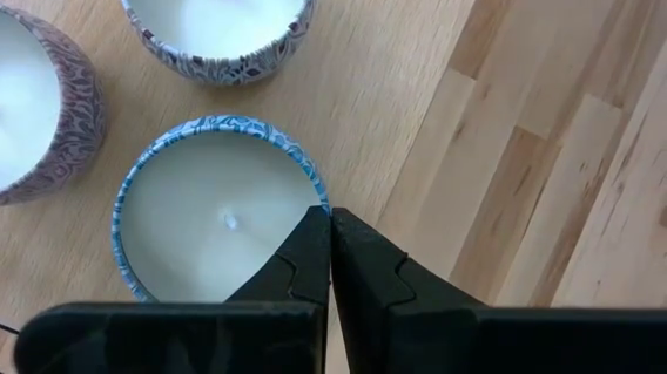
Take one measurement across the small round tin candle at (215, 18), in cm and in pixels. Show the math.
Physical size ≈ 5.4 cm
Endpoints: (129, 18), (311, 18)
Size in pixels = 311 - 129 = 182 px
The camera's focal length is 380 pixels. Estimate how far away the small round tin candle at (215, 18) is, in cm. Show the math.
Depth = focal length * physical size / size in pixels = 380 * 5.4 / 182 = 11.3 cm
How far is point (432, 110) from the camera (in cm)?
30.4
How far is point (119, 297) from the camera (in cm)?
14.4
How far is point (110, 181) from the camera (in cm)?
14.4
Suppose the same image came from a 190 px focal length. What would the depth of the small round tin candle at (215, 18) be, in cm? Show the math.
Depth = focal length * physical size / size in pixels = 190 * 5.4 / 182 = 5.6 cm
